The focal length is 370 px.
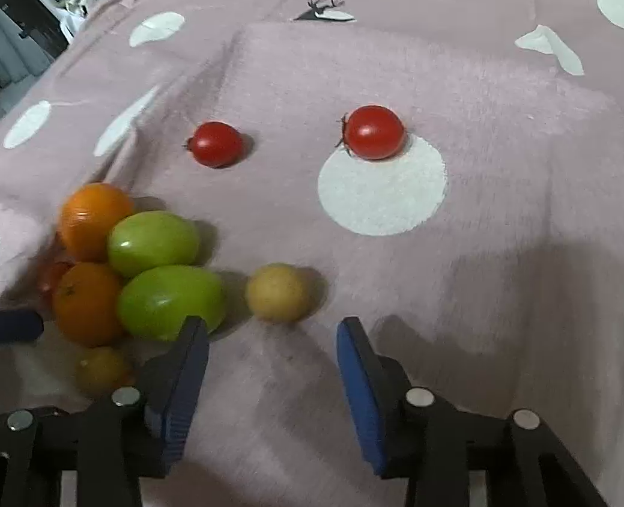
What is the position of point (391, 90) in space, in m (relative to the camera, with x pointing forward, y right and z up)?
(0.210, 0.052, 0.100)

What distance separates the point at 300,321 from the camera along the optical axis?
0.524 feet

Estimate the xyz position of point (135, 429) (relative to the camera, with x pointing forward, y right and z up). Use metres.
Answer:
(0.068, -0.038, -0.040)

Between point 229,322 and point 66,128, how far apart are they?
0.870 ft

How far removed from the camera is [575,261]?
0.408 feet

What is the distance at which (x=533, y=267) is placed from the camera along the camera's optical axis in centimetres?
13.7

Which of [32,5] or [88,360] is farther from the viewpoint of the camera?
[32,5]

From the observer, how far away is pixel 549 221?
0.143 m

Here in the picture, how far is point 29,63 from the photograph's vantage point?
135.4 cm

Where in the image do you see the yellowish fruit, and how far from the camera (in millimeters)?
[279, 292], 147 millimeters

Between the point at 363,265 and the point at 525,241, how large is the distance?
0.253ft

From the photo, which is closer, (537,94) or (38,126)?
(537,94)

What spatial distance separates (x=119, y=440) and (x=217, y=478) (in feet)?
0.285

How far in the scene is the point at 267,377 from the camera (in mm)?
149

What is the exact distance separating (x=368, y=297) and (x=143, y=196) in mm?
149

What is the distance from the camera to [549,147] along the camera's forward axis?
16.4cm

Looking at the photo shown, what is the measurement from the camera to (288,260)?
17.6 centimetres

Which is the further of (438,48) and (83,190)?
(438,48)
